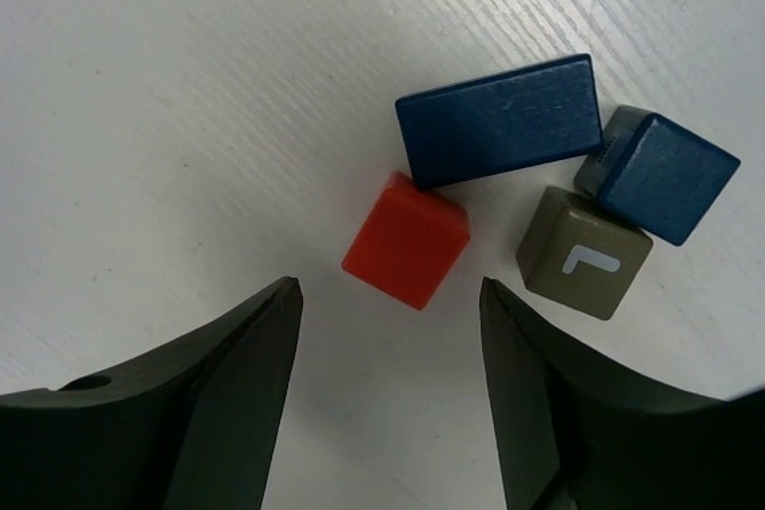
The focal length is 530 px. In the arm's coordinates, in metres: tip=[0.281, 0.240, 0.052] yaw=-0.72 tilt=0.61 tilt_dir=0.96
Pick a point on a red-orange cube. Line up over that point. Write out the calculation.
Red-orange cube: pixel (413, 238)
Going straight down, the gripper lands at: (393, 277)
Gap right in the picture ≈ 0.006 m
Gap up in the picture ≈ 0.013 m
Picture right, in the arm's axes = (cos(yaw), sin(yaw)) = (cos(-0.72), sin(-0.72)) = (0.752, -0.659)
Picture up, in the arm's axes = (-sin(yaw), cos(yaw)) = (0.659, 0.752)
Move = gap right × picture right + gap up × picture up = 0.006 × (0.752, -0.659) + 0.013 × (0.659, 0.752) = (0.013, 0.006) m
Goal = tip + move = (0.281, 0.240) + (0.013, 0.006) = (0.294, 0.246) m
Length of the move = √(0.013² + 0.006²) = 0.014 m
Already lined up (within 0.02 m)? 0.014 < 0.02, so yes
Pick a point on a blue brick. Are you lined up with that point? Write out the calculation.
Blue brick: pixel (525, 118)
Going straight down, the gripper lands at: (393, 277)
Gap right in the picture ≈ 0.038 m
Gap up in the picture ≈ 0.048 m
Picture right, in the arm's axes = (cos(yaw), sin(yaw)) = (cos(-0.72), sin(-0.72)) = (0.752, -0.659)
Picture up, in the arm's axes = (-sin(yaw), cos(yaw)) = (0.659, 0.752)
Move = gap right × picture right + gap up × picture up = 0.038 × (0.752, -0.659) + 0.048 × (0.659, 0.752) = (0.060, 0.011) m
Goal = tip + move = (0.281, 0.240) + (0.060, 0.011) = (0.341, 0.251) m
Length of the move = √(0.060² + 0.011²) = 0.061 m
Lined up (within 0.02 m)? 0.061 ≥ 0.02, so no
